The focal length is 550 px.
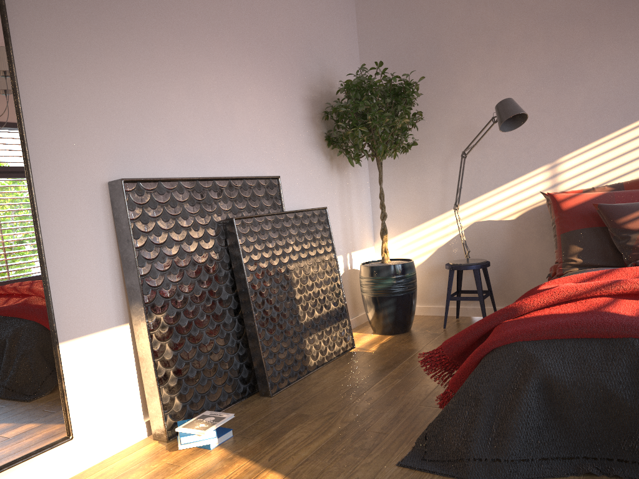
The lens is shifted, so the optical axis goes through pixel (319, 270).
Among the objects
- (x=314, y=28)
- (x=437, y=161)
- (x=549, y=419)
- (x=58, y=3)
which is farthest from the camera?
(x=437, y=161)

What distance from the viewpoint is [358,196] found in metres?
4.67

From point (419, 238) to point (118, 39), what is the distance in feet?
9.46

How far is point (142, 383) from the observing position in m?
2.69

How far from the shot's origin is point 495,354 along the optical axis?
7.34 feet

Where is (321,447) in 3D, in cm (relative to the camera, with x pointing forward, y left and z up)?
(240, -1, -77)

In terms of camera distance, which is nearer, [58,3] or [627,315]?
[627,315]

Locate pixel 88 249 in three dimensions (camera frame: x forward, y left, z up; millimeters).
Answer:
(2441, 1022, 92)

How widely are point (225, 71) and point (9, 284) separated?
5.83 ft

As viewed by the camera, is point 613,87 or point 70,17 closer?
point 70,17

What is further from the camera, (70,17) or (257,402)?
(257,402)

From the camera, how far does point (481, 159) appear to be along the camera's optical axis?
433 cm

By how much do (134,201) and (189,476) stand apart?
48.9 inches

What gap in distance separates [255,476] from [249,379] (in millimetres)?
991

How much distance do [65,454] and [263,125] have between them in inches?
87.1

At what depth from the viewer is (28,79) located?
2.22 metres

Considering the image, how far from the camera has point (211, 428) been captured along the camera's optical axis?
247 centimetres

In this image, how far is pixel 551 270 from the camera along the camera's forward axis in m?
3.73

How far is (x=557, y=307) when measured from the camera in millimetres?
2311

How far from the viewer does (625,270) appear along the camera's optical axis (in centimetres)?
250

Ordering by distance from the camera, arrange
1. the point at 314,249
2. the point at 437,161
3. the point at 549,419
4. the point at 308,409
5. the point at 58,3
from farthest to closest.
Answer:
the point at 437,161
the point at 314,249
the point at 308,409
the point at 58,3
the point at 549,419

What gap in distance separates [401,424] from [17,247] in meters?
1.80

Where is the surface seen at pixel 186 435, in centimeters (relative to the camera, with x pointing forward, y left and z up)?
(246, 59, -74)
